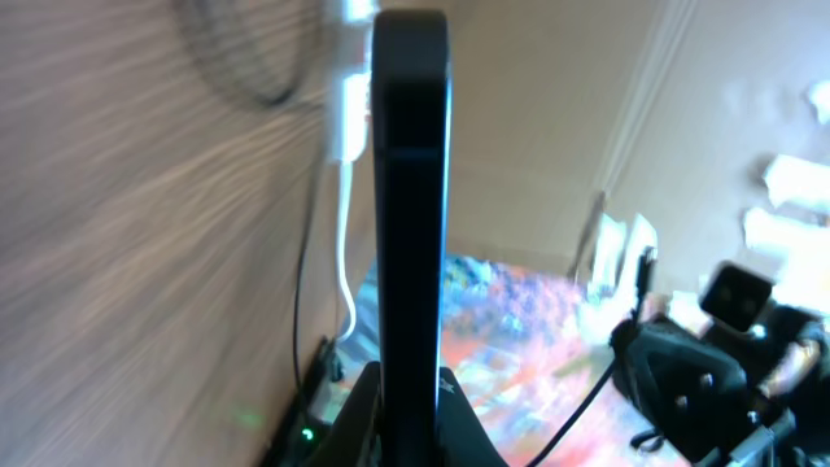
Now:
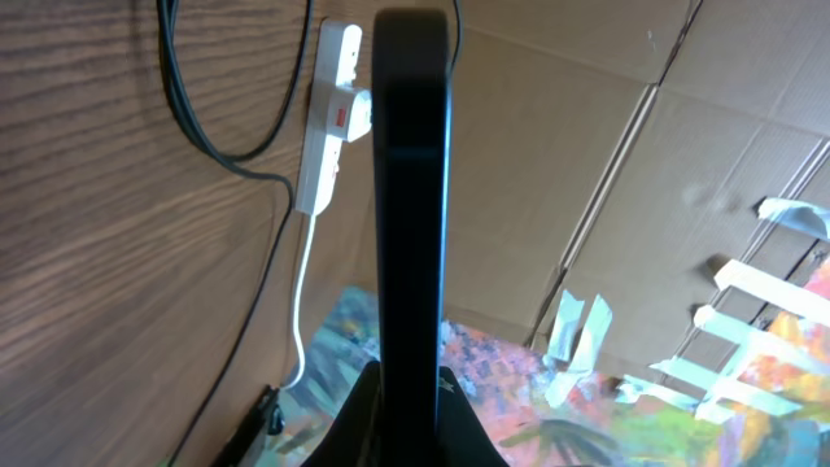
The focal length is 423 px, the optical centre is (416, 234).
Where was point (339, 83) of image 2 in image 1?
[355, 19]
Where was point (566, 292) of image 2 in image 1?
[605, 216]
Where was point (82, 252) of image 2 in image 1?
[147, 200]
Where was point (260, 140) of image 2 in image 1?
[286, 85]
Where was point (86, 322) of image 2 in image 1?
[161, 271]
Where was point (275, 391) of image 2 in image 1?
[332, 340]
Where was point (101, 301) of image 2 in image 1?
[171, 250]
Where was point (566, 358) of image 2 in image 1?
[611, 283]
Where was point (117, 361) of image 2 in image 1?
[194, 310]
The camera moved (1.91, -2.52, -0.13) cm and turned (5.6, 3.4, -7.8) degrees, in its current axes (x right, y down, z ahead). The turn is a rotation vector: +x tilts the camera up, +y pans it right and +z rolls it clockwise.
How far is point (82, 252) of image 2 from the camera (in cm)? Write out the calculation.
In image 1: (147, 200)
Lens distortion: small
Corrected for the turn = (147, 200) rotated by (-5.6, -3.4, 7.8) degrees = (117, 202)
Parallax in y = 202 - 252 = -50 px
Pixels from centre = 202 - 234 = -32 px
Depth = (focal length * move down - pixels from centre * move ahead) / parallax = (423 * (-2.52) - (-32) * (-0.13)) / (-50) = (-1065.96 - 4.16) / (-50) = -1070.12 / (-50) = 21.4 cm
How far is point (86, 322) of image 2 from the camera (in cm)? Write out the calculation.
In image 1: (161, 271)
Lens distortion: small
Corrected for the turn = (161, 271) rotated by (-5.6, -3.4, 7.8) degrees = (117, 277)
Parallax in y = 277 - 322 = -45 px
Pixels from centre = 277 - 234 = 43 px
Depth = (focal length * move down - pixels from centre * move ahead) / parallax = (423 * (-2.52) - 43 * (-0.13)) / (-45) = (-1065.96 - (-5.59)) / (-45) = -1060.37 / (-45) = 23.6 cm
